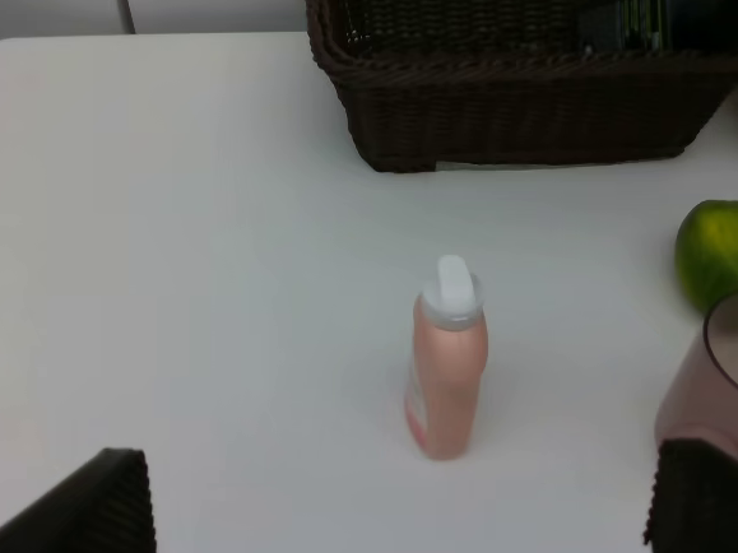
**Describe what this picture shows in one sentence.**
A pink bottle with a white cap stands on a white table between dark gripper fingers, with a dark woven basket behind it and a green object and a pink cup-like object at the right edge.

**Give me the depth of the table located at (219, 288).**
47.1 cm

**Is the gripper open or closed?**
It is open.

